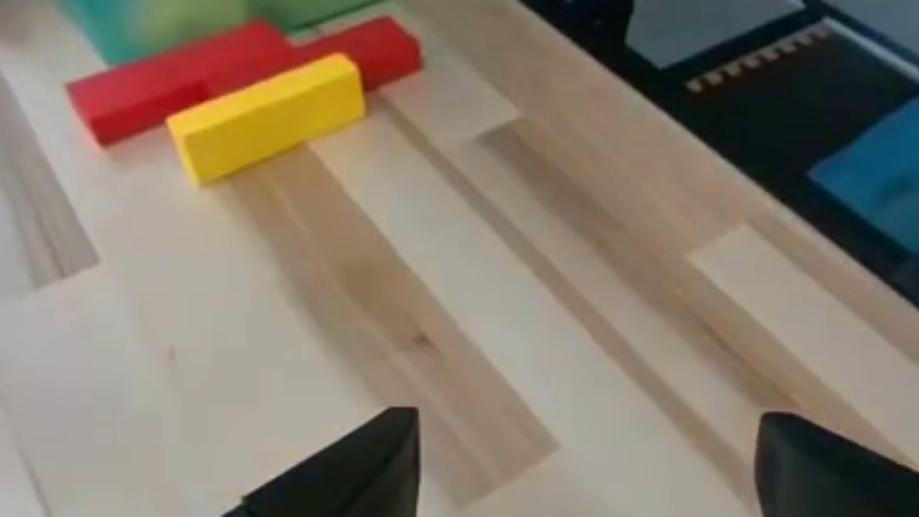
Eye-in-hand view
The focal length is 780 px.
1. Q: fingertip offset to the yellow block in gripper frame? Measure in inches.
Looks like 4.4 inches to the left, 0.8 inches up and 8.3 inches forward.
